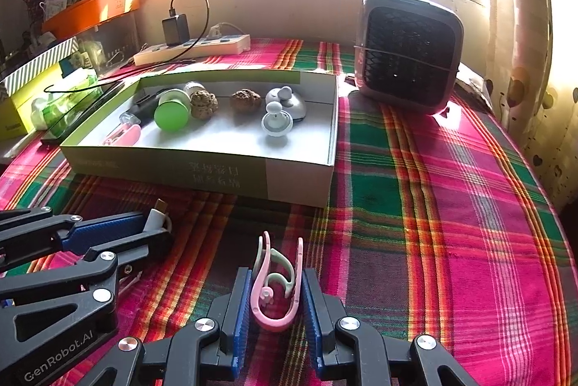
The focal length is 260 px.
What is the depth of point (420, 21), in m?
0.17
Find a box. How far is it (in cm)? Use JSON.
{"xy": [294, 165], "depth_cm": 13.7}
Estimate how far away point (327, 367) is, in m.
0.06
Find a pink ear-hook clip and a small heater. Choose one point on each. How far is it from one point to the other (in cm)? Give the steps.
Pink ear-hook clip: pixel (262, 293), depth ≈ 10.9 cm
Small heater: pixel (409, 40), depth ≈ 18.5 cm
Gap across the image ≈ 25.0 cm
Depth gap = 18.5 − 10.9 = 7.6 cm
Distance = √(gap across the image² + depth gap²) = √(25.0² + 7.6²) = 26.1 cm
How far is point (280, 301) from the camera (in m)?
0.11
